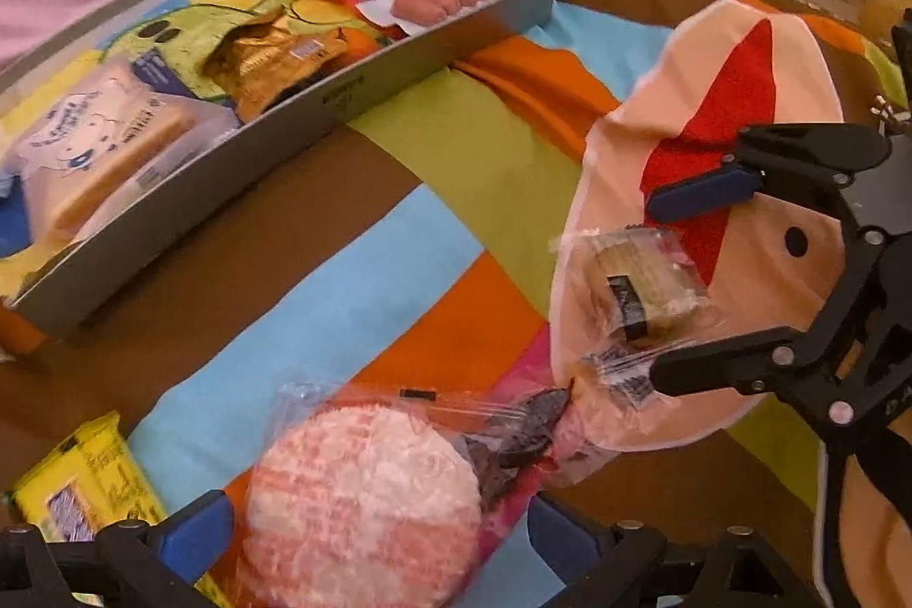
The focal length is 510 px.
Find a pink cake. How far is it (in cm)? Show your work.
Location: (366, 509)
Opposite edges: (245, 514), (481, 524)
Size in pixels = sqrt((481 - 245)^2 + (524 - 514)^2) = 236 px
True size ≈ 7.1 cm
Depth = focal length * true size / size in pixels = 510 * 7.1 / 236 = 15.3 cm
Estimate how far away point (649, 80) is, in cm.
23.0
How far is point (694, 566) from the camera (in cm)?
7.6
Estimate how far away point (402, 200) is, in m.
0.207
